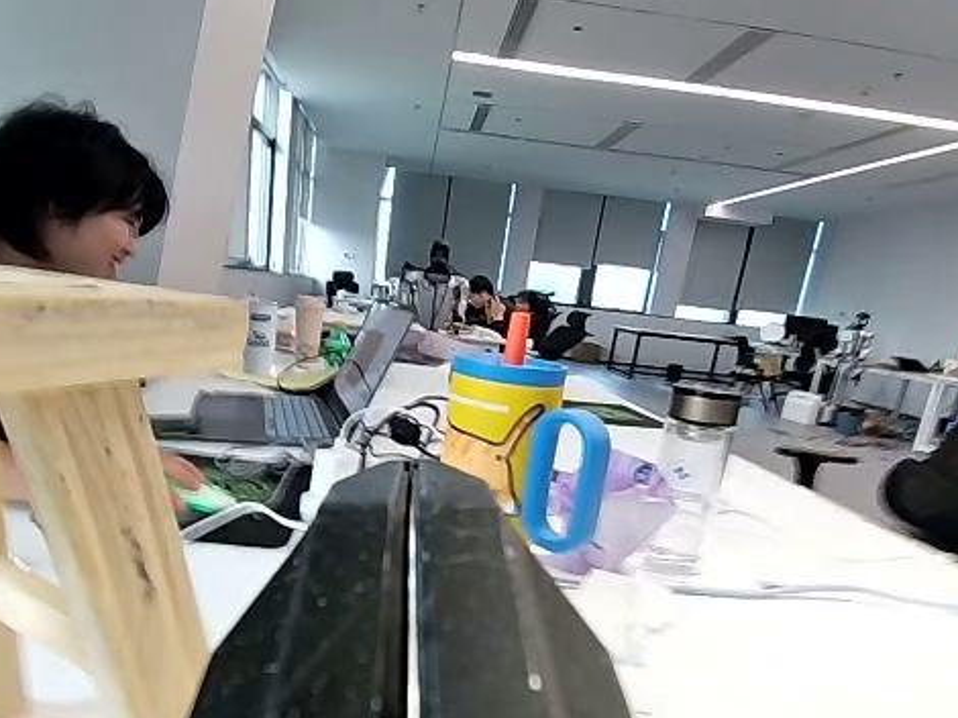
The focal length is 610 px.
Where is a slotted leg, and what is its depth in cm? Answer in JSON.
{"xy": [80, 441], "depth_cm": 17.7}
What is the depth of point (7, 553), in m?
0.285
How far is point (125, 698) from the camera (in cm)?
19.5
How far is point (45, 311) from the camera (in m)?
0.144
